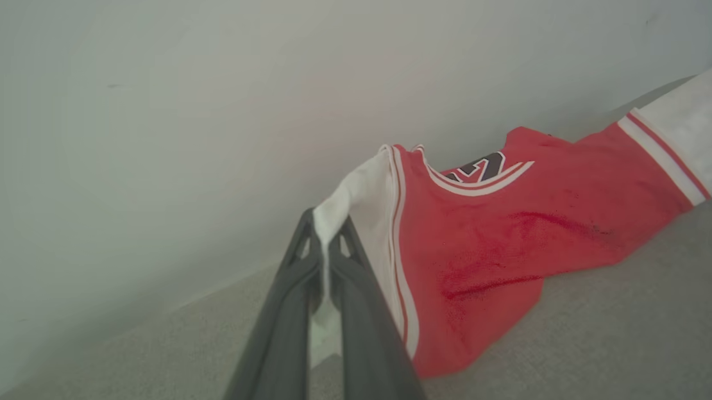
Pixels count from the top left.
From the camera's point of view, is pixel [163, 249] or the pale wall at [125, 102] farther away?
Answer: pixel [163, 249]
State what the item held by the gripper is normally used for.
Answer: It is a garment, normally worn on the body as clothing.
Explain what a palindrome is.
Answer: A palindrome is a word or phrase that reads the same forwards and backwards.
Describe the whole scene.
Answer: A dark two-fingered gripper is pinching the white part of a red and white garment with striped trim. The garment lies crumpled on a greyish surface beside a plain pale wall. The view is tilted and slightly hazy.
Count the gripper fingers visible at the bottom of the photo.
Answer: Two fingers.
